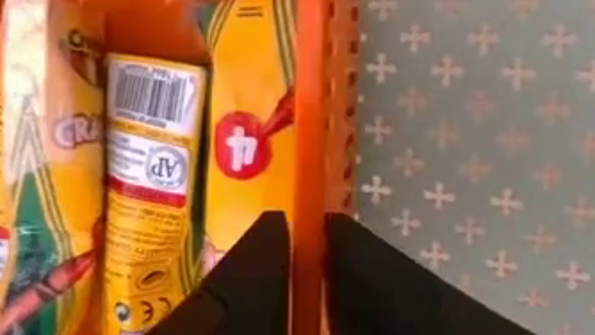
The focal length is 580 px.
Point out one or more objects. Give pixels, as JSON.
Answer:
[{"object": "pale green perforated stand", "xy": [578, 89]}]

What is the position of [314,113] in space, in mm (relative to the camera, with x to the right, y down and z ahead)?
(3, -9, 100)

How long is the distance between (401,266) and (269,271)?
1.9 cm

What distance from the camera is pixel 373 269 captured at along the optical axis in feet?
0.270

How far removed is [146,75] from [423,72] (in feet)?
0.267

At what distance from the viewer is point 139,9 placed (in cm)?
17.9

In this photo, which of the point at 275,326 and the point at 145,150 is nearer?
the point at 275,326

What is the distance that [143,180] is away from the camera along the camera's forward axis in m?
0.166

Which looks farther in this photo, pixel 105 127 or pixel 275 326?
pixel 105 127

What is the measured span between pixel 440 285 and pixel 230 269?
1.10 inches

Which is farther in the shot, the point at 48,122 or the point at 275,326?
the point at 48,122

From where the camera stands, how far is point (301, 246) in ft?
0.322

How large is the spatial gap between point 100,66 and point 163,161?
0.035 m

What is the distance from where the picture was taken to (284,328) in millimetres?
77

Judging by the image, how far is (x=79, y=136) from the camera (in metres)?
0.160

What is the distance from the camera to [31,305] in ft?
0.512

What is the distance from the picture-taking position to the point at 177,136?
16.2 centimetres

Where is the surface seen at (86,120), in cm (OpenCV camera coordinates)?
(-6.1, -1.4, 16.2)
